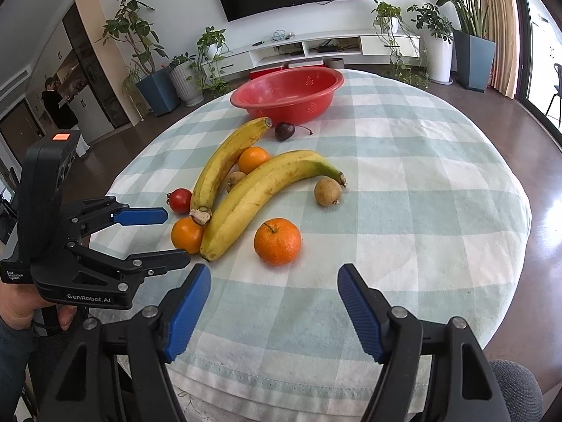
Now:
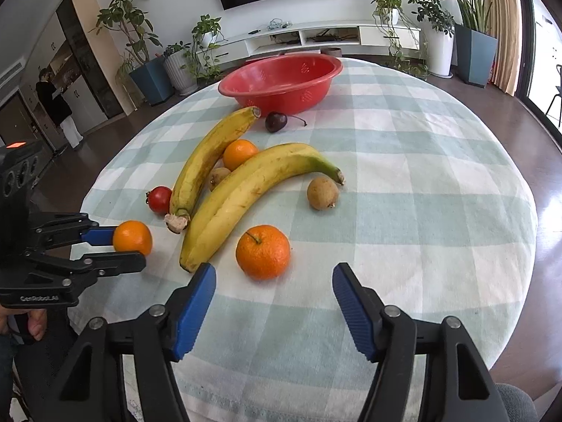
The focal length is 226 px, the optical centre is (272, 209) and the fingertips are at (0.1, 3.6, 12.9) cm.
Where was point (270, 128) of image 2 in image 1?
[280, 137]
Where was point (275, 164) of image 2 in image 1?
[286, 168]
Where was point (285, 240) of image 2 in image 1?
[296, 230]
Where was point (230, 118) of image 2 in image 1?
[245, 127]
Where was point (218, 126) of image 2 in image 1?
[233, 134]
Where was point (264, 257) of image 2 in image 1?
[279, 243]
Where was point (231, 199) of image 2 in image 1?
[247, 197]
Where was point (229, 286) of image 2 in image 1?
[247, 273]
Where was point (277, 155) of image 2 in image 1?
[287, 160]
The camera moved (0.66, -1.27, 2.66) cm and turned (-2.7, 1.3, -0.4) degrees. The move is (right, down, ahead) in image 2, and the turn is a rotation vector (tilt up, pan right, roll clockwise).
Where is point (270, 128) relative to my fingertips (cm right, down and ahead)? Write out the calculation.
Match in image 1: (280, 137)
Lens distortion: small
Without the rotation = (280, 137) rotated by (2.7, -1.3, 0.4) degrees = (276, 125)
Shift in x = 276 - 270 = 6 px, too small to triangulate
Depth ≈ 27.1 cm
Right of the camera ≈ -0.2 cm
Down from the camera ≈ -10.1 cm
From the fingertips = (right, down, depth) - fingertips = (-0.2, -10.1, 27.1) - (0.1, 3.6, 12.9) = (-0.3, -13.7, 14.2) cm
Between the fingers? no
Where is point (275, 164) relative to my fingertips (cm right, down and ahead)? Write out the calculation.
Match in image 1: (286, 168)
Lens distortion: small
Without the rotation = (286, 168) rotated by (2.7, -1.3, 0.4) degrees = (281, 157)
Shift in y = 157 - 164 = -7 px, too small to triangulate
Depth ≈ 19.3 cm
Right of the camera = (x - centre x) × depth / focal length = (275 - 272) × 19.3 / 226 = 0.3 cm
Down from the camera = (y - centre y) × depth / focal length = (164 - 209) × 19.3 / 226 = -3.8 cm
From the fingertips = (right, down, depth) - fingertips = (0.3, -3.8, 19.3) - (0.1, 3.6, 12.9) = (0.2, -7.4, 6.4) cm
Between the fingers? no
